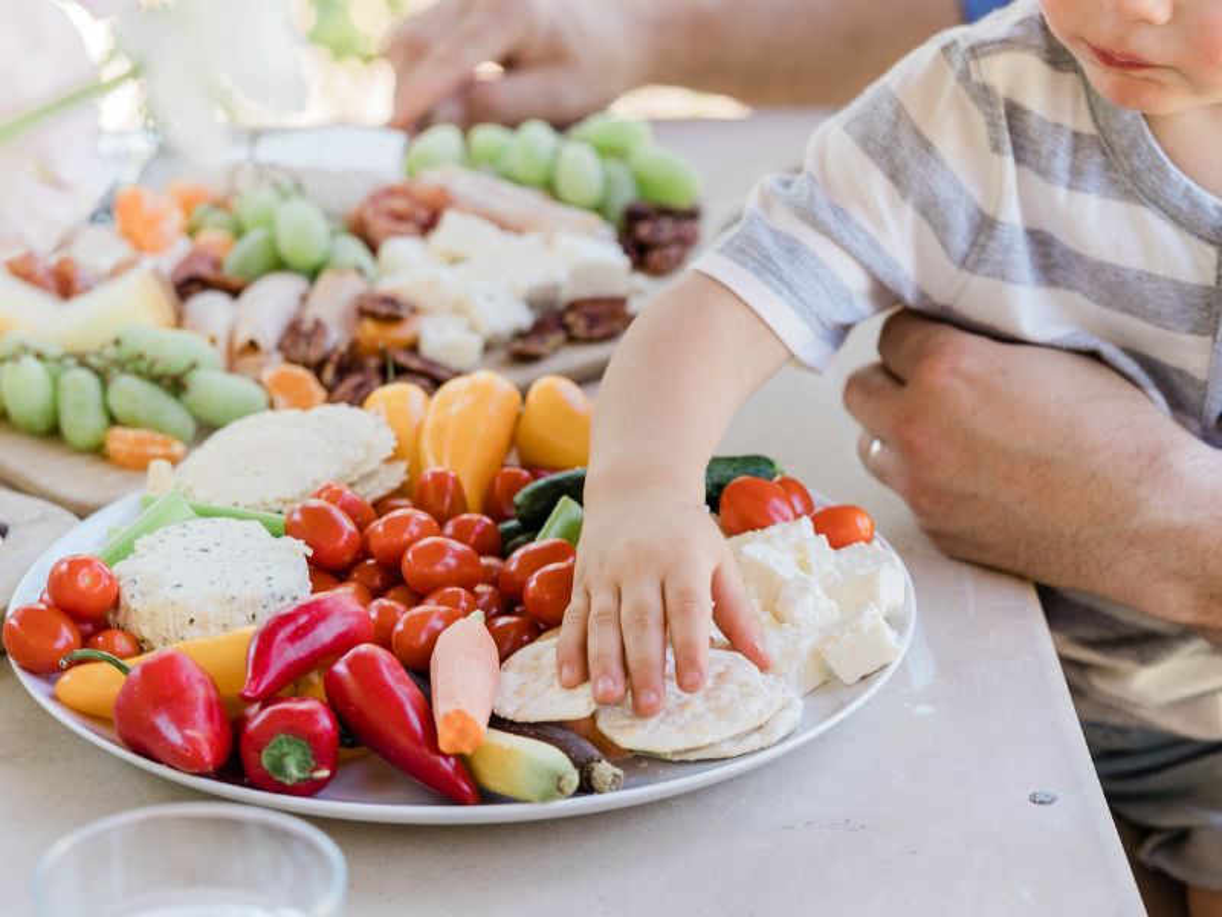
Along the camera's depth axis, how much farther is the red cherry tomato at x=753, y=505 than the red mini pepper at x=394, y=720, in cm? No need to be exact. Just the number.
14
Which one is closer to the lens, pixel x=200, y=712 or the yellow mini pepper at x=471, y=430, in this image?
pixel x=200, y=712
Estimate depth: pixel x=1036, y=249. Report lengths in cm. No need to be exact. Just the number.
100
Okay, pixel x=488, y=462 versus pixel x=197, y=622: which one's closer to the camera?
pixel x=197, y=622
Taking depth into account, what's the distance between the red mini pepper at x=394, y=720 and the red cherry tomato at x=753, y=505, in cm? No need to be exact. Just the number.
21
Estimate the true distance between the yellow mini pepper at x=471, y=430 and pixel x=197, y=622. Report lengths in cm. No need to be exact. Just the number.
21
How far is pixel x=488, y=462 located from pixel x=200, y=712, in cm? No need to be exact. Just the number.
26
